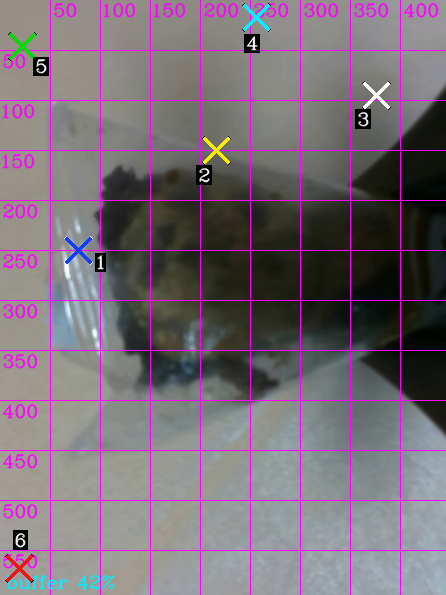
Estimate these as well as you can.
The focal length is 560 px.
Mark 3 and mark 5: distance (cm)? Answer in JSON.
{"answer_cm": 16}

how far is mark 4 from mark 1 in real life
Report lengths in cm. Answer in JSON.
{"answer_cm": 13}

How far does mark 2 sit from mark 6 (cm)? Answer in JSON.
{"answer_cm": 17}

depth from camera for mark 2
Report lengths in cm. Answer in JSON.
{"answer_cm": 23}

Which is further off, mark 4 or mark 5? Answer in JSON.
{"answer": "mark 4"}

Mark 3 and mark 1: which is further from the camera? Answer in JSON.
{"answer": "mark 3"}

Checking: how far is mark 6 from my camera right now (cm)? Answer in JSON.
{"answer_cm": 18}

